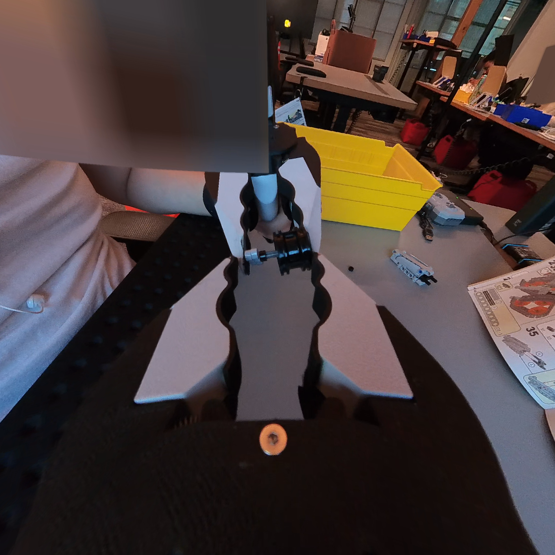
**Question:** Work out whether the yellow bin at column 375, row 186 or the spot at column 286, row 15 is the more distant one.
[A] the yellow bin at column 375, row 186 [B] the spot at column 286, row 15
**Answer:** [B]

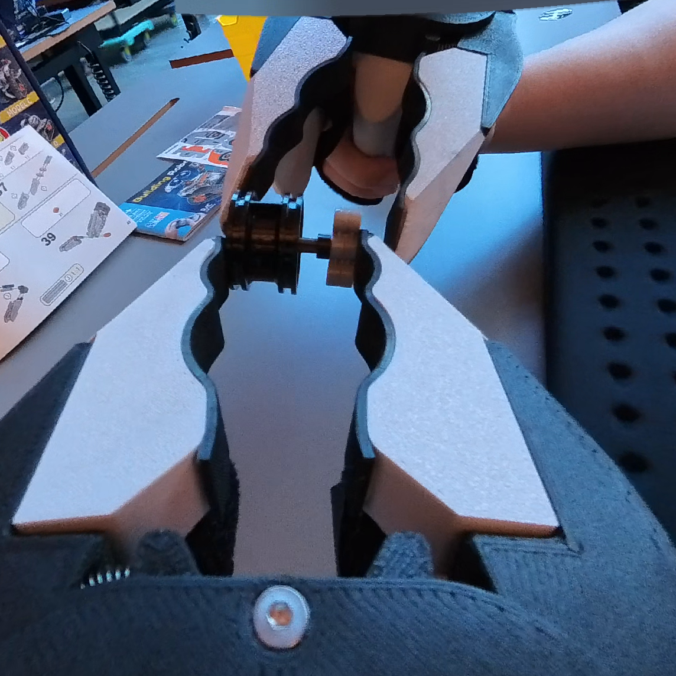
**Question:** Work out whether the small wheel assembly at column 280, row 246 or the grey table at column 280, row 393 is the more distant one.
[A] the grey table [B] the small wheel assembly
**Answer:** [A]

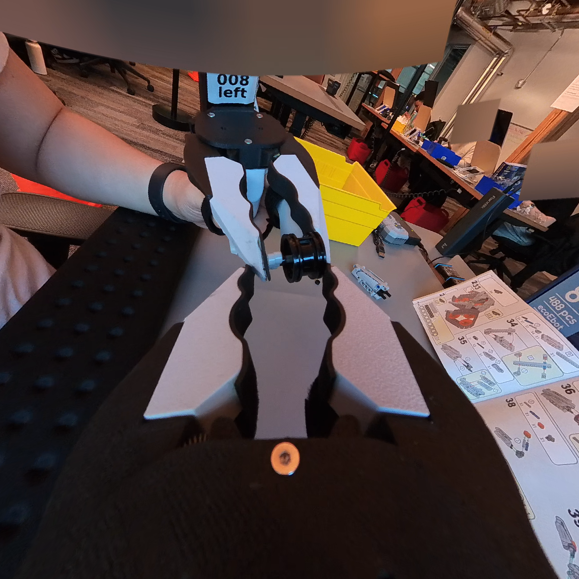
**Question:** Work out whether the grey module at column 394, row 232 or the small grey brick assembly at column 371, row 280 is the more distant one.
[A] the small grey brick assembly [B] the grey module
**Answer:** [B]

